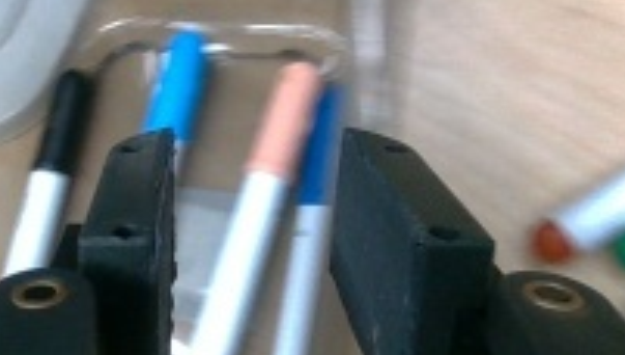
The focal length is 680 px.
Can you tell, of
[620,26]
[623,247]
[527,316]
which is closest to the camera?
[527,316]

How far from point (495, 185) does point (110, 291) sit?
0.650ft

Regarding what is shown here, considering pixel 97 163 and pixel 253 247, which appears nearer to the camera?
pixel 253 247

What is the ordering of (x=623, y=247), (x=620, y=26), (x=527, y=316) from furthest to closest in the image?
(x=620, y=26) → (x=623, y=247) → (x=527, y=316)

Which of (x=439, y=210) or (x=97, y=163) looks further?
(x=97, y=163)

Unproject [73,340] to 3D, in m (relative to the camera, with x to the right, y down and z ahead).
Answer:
(-0.022, 0.015, 0.061)

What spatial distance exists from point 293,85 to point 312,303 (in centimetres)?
7.9

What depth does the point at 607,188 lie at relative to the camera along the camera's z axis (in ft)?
0.77

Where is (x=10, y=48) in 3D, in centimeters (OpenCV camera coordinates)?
(-13.9, -6.0, 29.2)

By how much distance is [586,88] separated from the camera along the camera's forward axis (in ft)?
0.85

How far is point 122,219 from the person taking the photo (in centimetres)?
7.7

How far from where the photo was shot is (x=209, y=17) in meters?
0.29

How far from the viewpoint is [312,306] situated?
0.23 m

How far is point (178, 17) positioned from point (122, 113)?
0.05 m

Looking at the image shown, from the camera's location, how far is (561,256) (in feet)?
0.76

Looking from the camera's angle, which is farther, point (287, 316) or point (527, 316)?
point (287, 316)

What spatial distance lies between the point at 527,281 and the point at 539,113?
0.19 meters

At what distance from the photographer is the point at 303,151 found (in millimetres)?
250

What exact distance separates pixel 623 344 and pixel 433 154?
19.2 cm

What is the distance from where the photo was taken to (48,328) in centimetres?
6.2

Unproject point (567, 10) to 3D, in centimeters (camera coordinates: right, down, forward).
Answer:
(9.2, -6.2, 27.0)

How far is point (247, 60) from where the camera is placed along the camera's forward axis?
280 millimetres

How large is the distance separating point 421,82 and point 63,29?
15.7 centimetres
